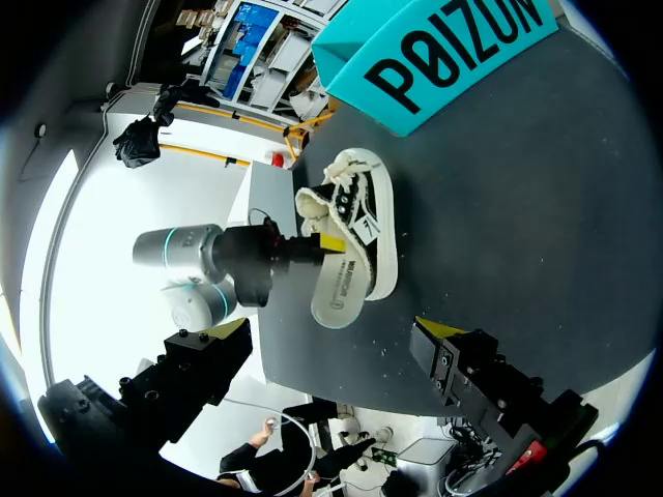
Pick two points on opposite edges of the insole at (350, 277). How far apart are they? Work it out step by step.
Actual size ≈ 6.6 cm
Edge pixels: (320, 274), (369, 280)
Size in pixels = sqrt((369 - 320)^2 + (280 - 274)^2) = 49 px
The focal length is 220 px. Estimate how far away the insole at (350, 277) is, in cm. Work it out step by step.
Distance from the camera = focal length * actual size / size in pixels = 220 * 6.6 / 49 = 29.6 cm
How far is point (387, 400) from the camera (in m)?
0.265
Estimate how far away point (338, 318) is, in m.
0.259
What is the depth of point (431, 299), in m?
0.247
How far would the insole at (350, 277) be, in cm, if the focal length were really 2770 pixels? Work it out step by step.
Distance from the camera = focal length * actual size / size in pixels = 2770 * 6.6 / 49 = 373.1 cm
